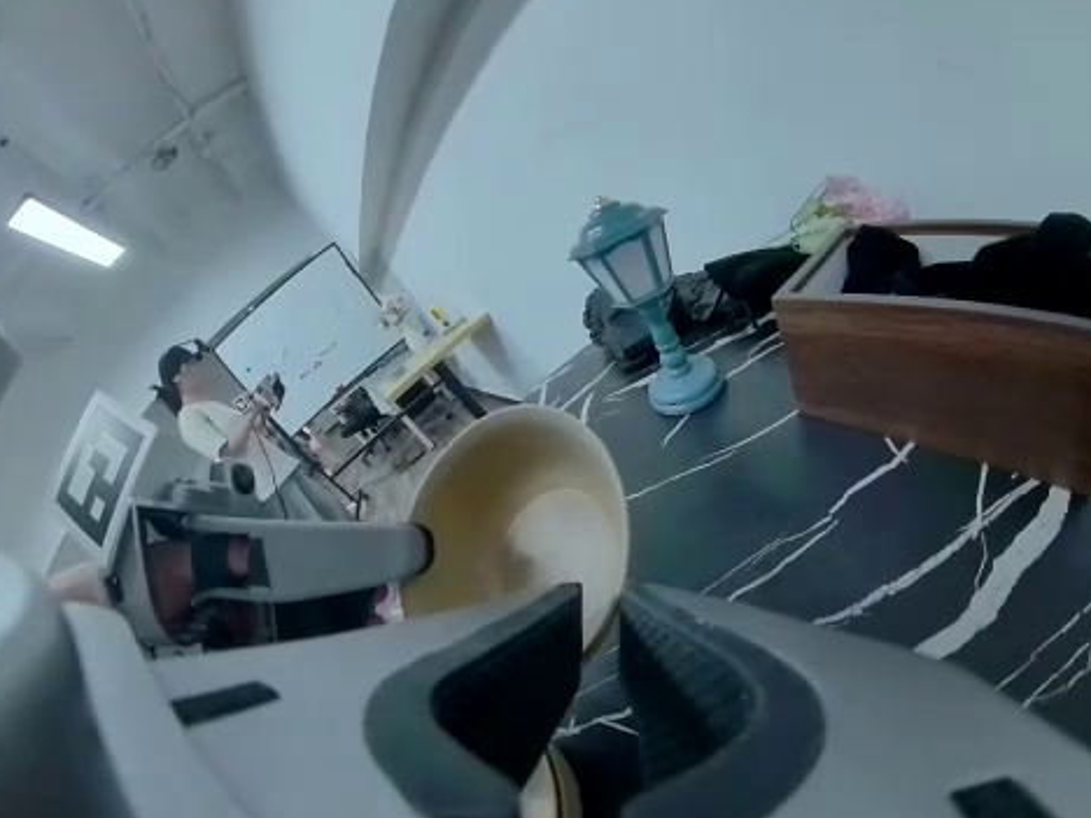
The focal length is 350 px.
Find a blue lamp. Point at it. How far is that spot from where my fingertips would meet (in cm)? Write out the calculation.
Where the fingertips would meet: pixel (577, 581), depth ≈ 10.7 cm
Blue lamp: pixel (625, 243), depth ≈ 23.2 cm
Forward = object depth - fingertip depth = 23.2 - 10.7 = 12.5 cm
Right of the fingertips ≈ 2.6 cm
Down from the fingertips ≈ -17.6 cm
Distance = √(forward² + right² + down²) = √(12.5² + 2.6² + (-17.6)²) = 21.7 cm
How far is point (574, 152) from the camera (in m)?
0.63
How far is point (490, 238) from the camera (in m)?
1.08
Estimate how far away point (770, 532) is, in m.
0.19
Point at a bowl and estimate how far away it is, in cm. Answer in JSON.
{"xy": [521, 504], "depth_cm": 15.8}
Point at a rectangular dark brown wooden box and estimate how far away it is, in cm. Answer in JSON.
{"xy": [877, 371], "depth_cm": 16.8}
